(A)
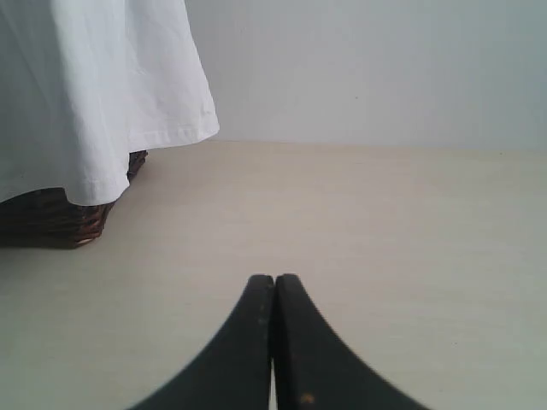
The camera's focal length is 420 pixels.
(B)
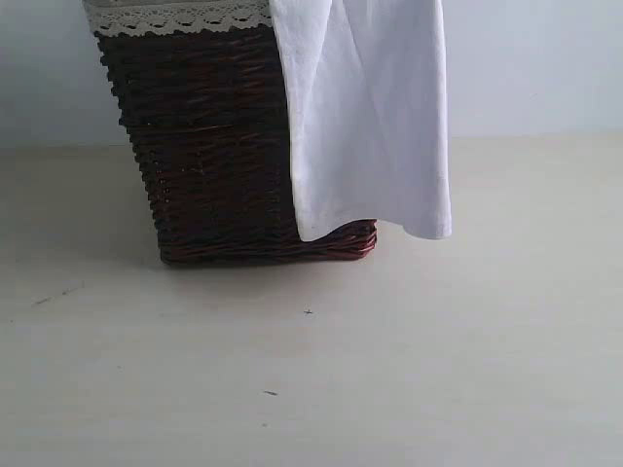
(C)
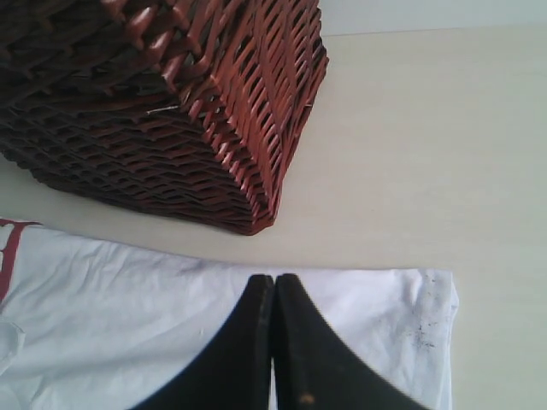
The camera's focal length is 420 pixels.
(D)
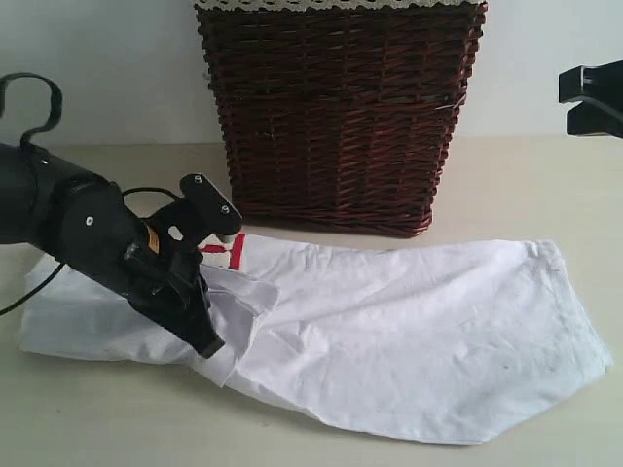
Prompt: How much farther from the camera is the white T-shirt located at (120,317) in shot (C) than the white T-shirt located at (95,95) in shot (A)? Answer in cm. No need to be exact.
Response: 5 cm

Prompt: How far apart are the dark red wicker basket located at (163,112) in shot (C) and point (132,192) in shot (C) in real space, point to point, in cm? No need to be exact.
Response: around 17 cm

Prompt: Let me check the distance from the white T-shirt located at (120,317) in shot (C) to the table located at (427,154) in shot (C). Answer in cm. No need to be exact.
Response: around 32 cm

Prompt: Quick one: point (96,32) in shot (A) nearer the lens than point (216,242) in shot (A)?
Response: yes

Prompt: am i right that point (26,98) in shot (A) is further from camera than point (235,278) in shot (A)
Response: no

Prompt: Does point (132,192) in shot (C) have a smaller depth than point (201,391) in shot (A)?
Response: no

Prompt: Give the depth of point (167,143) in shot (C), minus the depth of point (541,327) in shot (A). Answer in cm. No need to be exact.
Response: -9 cm

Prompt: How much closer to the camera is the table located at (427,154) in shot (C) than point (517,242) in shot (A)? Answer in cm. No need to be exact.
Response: 7 cm

